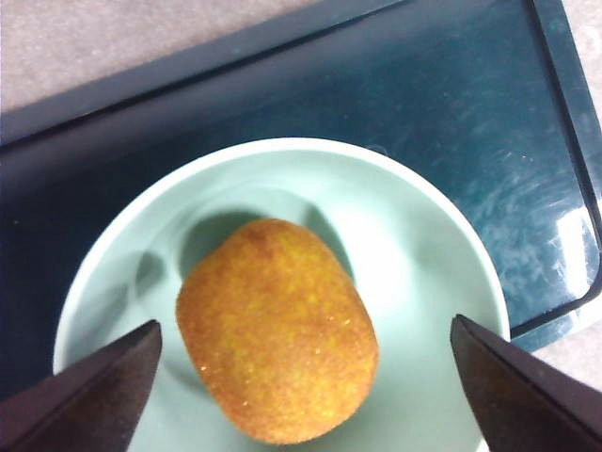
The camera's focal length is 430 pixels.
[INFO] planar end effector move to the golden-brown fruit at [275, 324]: 1.0 centimetres left and 0.2 centimetres up
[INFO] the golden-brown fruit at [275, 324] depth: 12.2 centimetres
